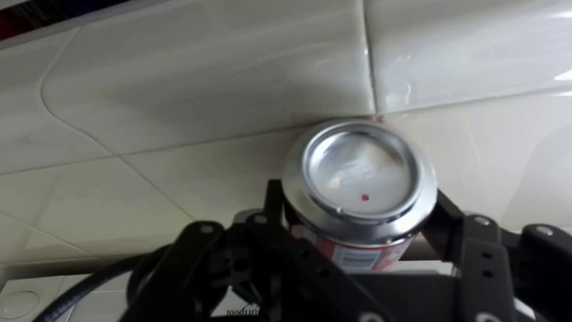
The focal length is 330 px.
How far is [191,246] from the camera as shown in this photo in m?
0.104

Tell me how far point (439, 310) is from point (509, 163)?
0.137 m

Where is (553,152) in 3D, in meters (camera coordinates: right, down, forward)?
(0.140, -0.005, 0.173)

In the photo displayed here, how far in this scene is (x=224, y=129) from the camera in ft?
0.546

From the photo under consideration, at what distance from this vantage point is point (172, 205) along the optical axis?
0.246m

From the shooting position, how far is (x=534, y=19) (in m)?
0.109

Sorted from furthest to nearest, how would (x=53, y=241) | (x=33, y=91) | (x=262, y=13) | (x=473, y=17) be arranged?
(x=53, y=241) > (x=33, y=91) > (x=262, y=13) > (x=473, y=17)

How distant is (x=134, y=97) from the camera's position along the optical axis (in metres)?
0.151

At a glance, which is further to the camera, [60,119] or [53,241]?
[53,241]

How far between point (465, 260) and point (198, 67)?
119 millimetres

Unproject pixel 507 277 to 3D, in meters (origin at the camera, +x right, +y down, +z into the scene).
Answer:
(0.057, 0.030, 0.086)

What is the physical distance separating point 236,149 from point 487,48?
0.406 feet

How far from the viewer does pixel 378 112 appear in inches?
5.90

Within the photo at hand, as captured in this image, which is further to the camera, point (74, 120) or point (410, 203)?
point (74, 120)

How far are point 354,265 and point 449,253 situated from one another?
0.038 metres

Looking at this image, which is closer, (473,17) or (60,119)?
(473,17)

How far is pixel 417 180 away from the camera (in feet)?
0.445

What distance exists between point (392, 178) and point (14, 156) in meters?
0.217

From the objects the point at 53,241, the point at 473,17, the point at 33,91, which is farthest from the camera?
the point at 53,241

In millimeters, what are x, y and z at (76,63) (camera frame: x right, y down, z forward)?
(-101, -47, 156)

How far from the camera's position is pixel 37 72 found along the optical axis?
163 millimetres

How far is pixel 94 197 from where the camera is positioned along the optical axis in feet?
0.791

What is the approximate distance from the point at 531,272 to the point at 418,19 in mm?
96
